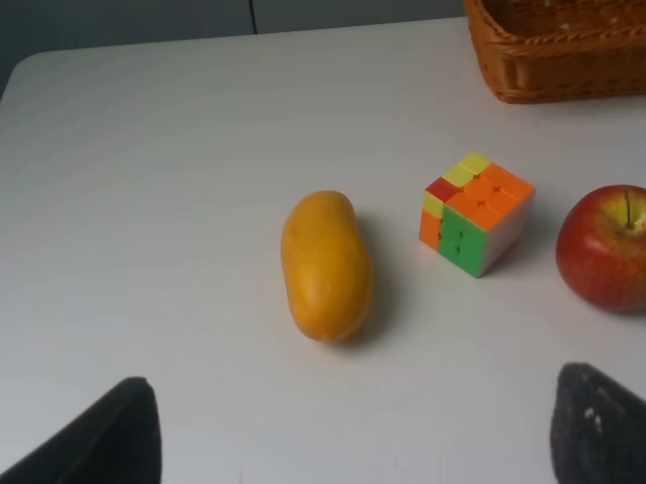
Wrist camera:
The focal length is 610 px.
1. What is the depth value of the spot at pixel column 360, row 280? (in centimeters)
39.4cm
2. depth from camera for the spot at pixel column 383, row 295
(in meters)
0.446m
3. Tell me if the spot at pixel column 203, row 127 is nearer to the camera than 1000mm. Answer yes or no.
yes
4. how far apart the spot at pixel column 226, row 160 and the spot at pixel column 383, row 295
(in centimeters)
19.3cm
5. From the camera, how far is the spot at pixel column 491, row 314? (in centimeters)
43.6cm
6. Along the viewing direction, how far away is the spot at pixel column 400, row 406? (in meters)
0.392m
